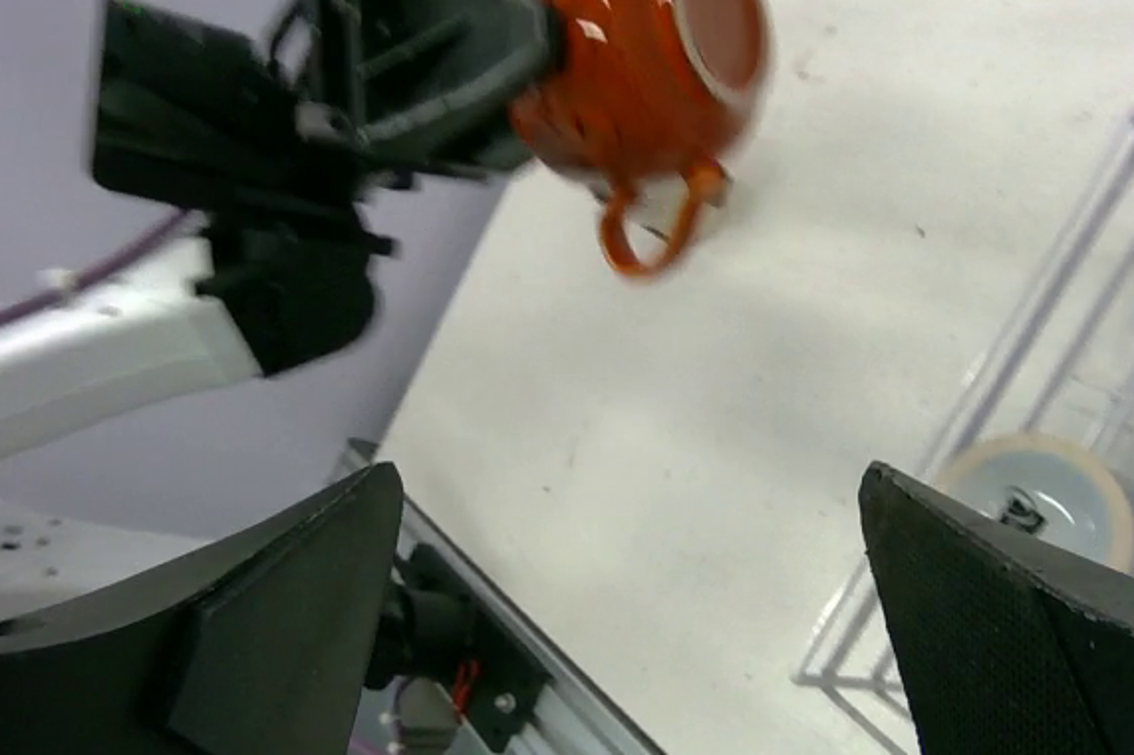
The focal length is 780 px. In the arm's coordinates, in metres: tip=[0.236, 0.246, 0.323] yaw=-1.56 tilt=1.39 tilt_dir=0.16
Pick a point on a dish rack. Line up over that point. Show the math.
Dish rack: pixel (1099, 362)
Spot straight below the gripper: (1059, 634)
Offset right in the image ≈ 0.048 m
Offset up in the image ≈ 0.126 m
Image right, in the arm's axes = (cos(yaw), sin(yaw)) = (cos(-1.56), sin(-1.56)) = (0.011, -1.000)
Image up, in the arm's axes = (-sin(yaw), cos(yaw)) = (1.000, 0.011)
Move = offset right · image right + offset up · image up = 0.048 · (0.011, -1.000) + 0.126 · (1.000, 0.011) = (0.127, -0.047) m
Goal = tip + move = (0.236, 0.246) + (0.127, -0.047) = (0.363, 0.199) m
Distance to move = √(0.127² + (-0.047)²) = 0.135 m
Lined up already (within 0.02 m)? 0.135 ≥ 0.02, so no
